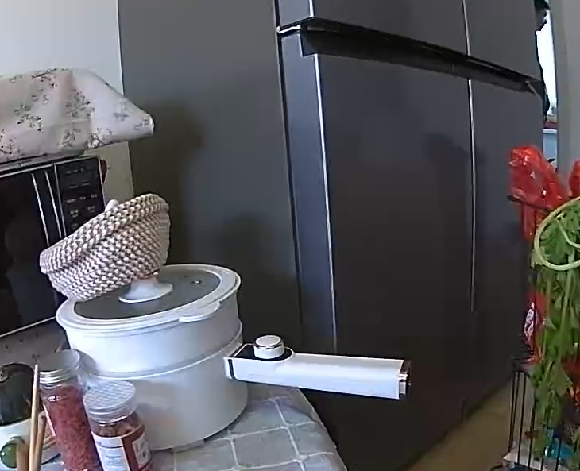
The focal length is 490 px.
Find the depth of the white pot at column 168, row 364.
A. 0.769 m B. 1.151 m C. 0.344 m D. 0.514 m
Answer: D
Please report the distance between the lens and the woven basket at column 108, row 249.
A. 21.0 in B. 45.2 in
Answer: A
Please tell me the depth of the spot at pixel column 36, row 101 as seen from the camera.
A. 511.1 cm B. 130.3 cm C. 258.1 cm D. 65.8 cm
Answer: D
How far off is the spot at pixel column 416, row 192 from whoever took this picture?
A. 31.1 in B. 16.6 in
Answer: A
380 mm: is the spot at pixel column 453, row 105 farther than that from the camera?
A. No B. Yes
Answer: B
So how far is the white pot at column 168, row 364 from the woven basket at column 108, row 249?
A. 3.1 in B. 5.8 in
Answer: B
